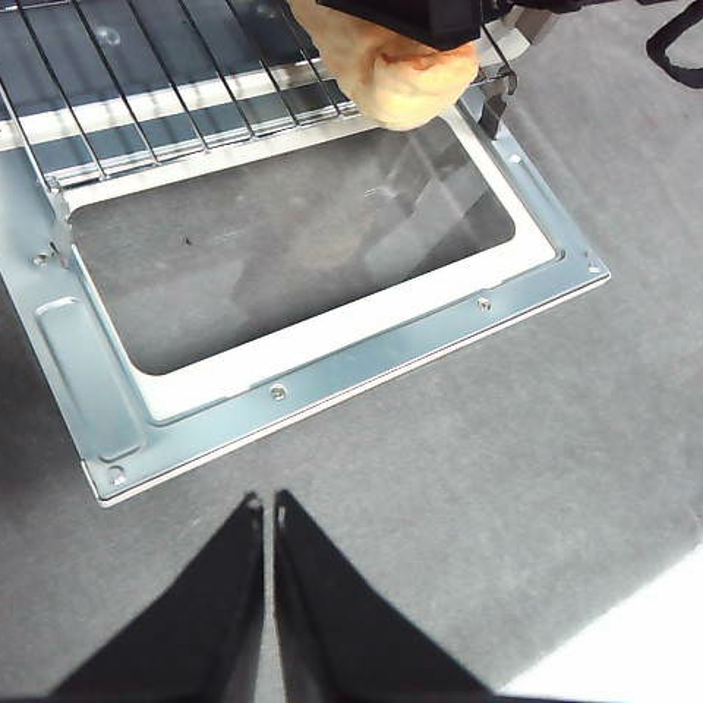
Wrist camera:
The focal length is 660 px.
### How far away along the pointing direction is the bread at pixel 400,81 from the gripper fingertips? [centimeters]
18.8 cm along the approach axis.

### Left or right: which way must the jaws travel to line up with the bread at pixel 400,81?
Going by the photo, right.

